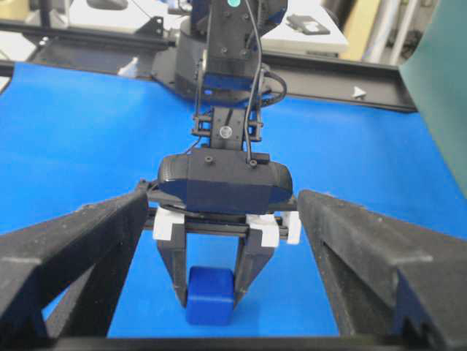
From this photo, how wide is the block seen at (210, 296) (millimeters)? Maybe 42 mm.
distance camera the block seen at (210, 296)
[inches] Close to 16.2 in.
